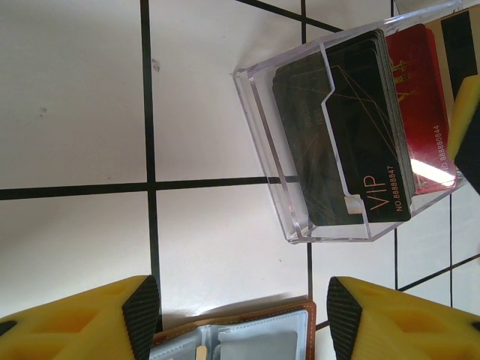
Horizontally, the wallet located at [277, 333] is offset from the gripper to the right.
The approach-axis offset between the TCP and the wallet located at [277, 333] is 42 millimeters.
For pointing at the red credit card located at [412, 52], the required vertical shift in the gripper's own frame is up.
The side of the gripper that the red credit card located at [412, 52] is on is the right.
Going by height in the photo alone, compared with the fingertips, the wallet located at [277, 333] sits lower.
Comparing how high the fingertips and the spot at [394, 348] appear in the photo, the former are higher.
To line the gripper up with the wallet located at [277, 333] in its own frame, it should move 20 millimeters to the right and 78 millimeters down.
